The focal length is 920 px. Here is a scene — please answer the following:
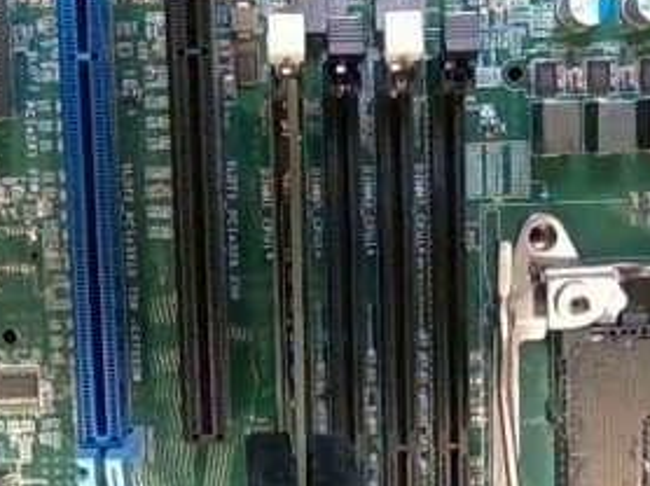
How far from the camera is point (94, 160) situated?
16.9cm

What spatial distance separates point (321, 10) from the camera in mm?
174

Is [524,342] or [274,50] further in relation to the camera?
[524,342]

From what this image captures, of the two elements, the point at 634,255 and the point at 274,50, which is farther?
the point at 634,255

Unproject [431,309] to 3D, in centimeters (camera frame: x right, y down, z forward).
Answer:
(2.0, 1.3, 18.5)

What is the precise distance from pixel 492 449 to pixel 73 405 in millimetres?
85

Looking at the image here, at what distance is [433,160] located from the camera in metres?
0.18

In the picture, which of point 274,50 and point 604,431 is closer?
point 274,50

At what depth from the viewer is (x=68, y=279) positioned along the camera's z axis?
0.18 meters

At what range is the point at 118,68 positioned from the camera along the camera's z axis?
0.576 feet

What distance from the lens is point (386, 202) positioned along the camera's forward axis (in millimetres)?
180

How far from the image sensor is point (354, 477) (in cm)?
14.1

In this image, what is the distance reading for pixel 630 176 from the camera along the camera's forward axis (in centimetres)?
18.7

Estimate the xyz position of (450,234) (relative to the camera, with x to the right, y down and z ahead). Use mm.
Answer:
(24, -2, 182)

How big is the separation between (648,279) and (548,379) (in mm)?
28

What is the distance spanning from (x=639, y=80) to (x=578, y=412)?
0.218ft

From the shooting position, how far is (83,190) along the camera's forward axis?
170 millimetres

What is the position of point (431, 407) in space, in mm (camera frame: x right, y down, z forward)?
(21, 32, 187)

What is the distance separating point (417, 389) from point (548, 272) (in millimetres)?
34

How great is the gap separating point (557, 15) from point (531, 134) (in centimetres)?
2.3

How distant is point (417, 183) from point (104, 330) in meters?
0.07
